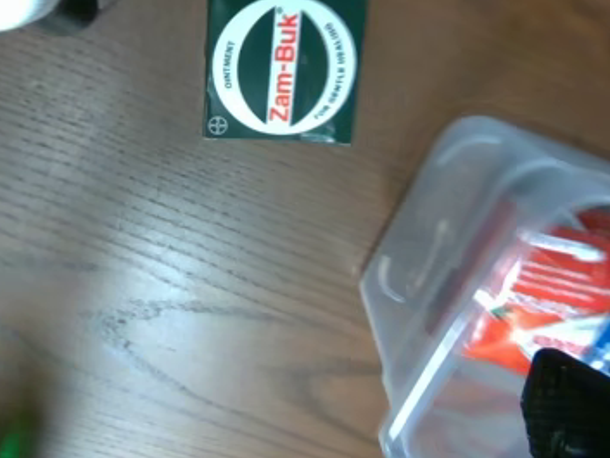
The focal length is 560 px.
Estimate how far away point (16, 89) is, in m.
0.244
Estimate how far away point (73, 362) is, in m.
0.309
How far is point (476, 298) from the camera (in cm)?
19.9
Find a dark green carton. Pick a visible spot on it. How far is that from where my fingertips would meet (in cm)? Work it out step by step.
Where the fingertips would meet: pixel (240, 381), depth ≈ 9.5 cm
Dark green carton: pixel (284, 42), depth ≈ 21.5 cm
Forward = object depth - fingertip depth = 21.5 - 9.5 = 12.0 cm
Right of the fingertips ≈ 1.6 cm
Down from the fingertips ≈ -8.7 cm
Distance = √(forward² + right² + down²) = √(12.0² + 1.6² + (-8.7)²) = 14.9 cm
